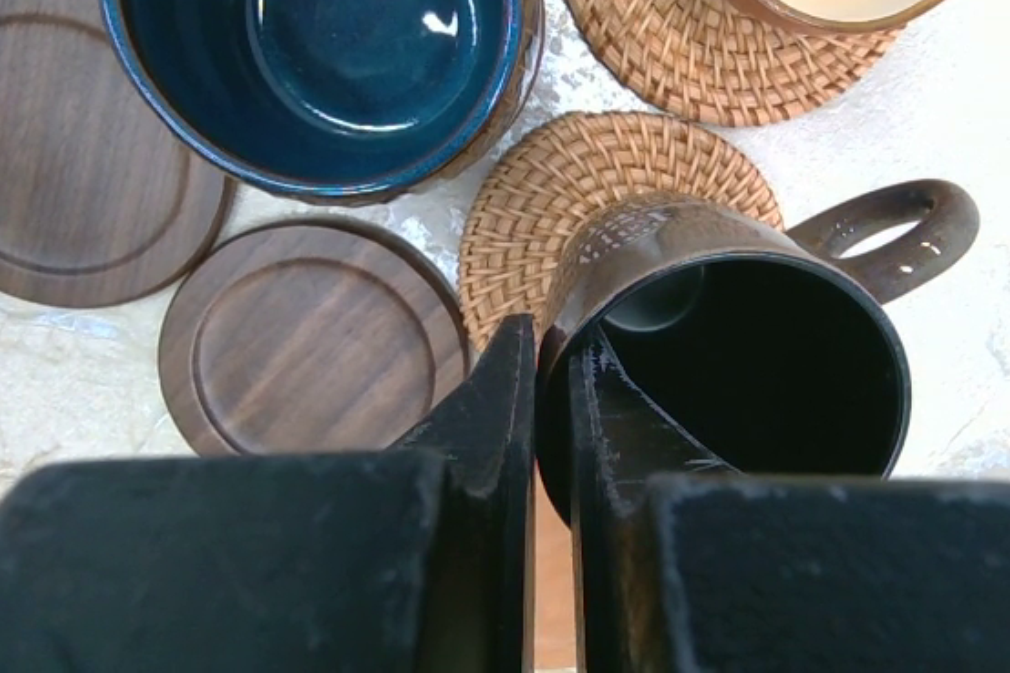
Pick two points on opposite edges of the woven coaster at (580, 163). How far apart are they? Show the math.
Actual span: about 8.5 cm
Edges: (460, 265), (730, 145)
Span in the image = sqrt((730 - 460)^2 + (265 - 145)^2) = 295 px
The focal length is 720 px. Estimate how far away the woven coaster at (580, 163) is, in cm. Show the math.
Distance = focal length * actual span / span in the image = 720 * 8.5 / 295 = 20.7 cm
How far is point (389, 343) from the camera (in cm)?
21.0
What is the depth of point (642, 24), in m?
0.20
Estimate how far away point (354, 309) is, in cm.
20.7
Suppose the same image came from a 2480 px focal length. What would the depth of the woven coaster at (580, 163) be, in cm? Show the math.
Distance = focal length * actual span / span in the image = 2480 * 8.5 / 295 = 71.5 cm
